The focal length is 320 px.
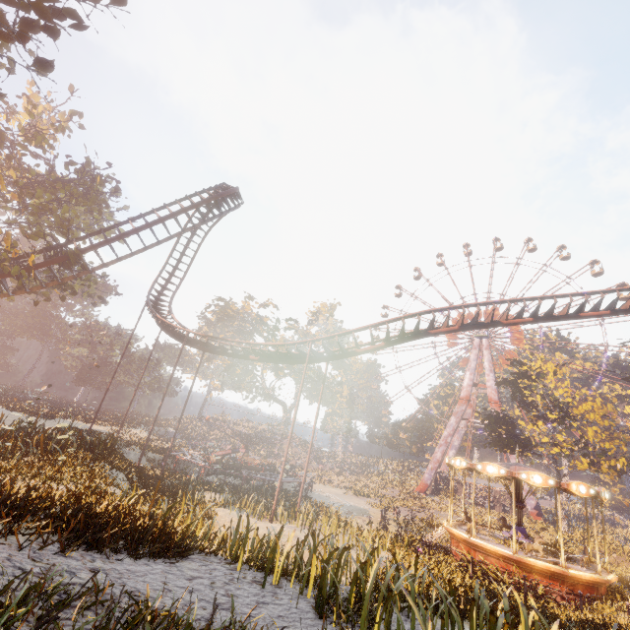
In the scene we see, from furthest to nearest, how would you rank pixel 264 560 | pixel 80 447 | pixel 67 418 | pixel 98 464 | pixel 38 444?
pixel 67 418 > pixel 80 447 > pixel 38 444 > pixel 98 464 > pixel 264 560

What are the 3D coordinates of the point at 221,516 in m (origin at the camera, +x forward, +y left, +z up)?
(14.30, 4.22, -9.14)

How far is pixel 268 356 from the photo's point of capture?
2198 cm

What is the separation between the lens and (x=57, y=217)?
21188 mm

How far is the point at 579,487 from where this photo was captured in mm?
15258

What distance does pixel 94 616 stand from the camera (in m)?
3.37

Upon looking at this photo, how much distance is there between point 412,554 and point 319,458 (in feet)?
172

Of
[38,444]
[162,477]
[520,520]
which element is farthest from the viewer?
[162,477]

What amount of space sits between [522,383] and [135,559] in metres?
42.1

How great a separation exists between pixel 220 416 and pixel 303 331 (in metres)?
24.2

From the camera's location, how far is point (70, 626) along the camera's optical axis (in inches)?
122

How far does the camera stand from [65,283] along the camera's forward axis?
21125 millimetres

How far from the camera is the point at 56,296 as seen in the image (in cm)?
7050

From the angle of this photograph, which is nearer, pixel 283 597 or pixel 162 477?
pixel 283 597

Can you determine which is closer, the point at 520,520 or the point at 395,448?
the point at 520,520

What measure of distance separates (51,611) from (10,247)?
2149cm

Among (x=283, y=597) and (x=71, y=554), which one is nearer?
(x=71, y=554)

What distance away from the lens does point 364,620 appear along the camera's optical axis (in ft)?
14.7

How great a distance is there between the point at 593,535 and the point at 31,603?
47066 millimetres

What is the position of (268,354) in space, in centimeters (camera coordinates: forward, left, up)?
(2200, 327, -278)

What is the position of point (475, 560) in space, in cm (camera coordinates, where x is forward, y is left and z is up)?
(1545, -790, -1205)

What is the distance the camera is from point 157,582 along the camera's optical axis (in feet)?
15.5

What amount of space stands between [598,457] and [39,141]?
2070 inches
